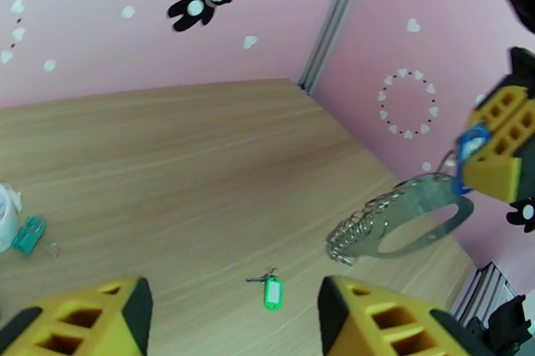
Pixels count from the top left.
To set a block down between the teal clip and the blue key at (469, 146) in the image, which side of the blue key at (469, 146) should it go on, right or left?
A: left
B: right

A

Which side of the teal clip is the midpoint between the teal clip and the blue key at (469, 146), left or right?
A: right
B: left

A

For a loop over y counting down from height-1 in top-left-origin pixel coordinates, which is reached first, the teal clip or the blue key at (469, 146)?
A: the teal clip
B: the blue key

A

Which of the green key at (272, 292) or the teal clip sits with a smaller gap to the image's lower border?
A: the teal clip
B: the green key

B

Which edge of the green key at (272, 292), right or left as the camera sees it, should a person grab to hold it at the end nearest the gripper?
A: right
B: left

B

